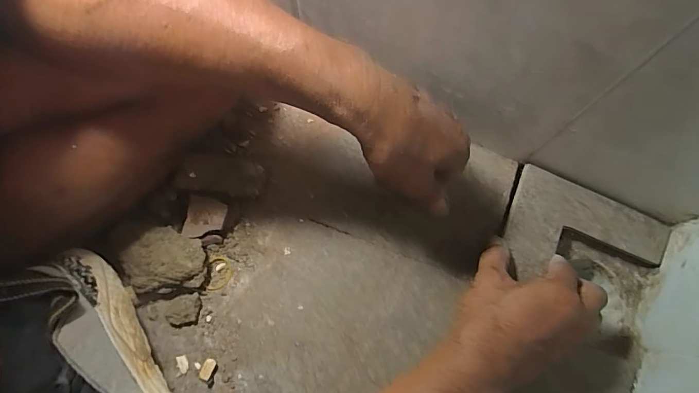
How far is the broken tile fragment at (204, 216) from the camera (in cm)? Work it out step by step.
Edges: (206, 196), (196, 238)
Physical size ≈ 4.1 cm
Apparent size = √((206 - 196)² + (238 - 196)²) = 43 px
Focal length ≈ 410 px
Depth = focal length · physical size / apparent size = 410 · 4.1 / 43 = 39.1 cm
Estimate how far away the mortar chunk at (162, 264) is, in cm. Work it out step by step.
Edges: (118, 258), (206, 258)
Physical size ≈ 8.3 cm
Apparent size = 206 - 118 = 88 px
Depth = focal length · physical size / apparent size = 410 · 8.3 / 88 = 38.7 cm
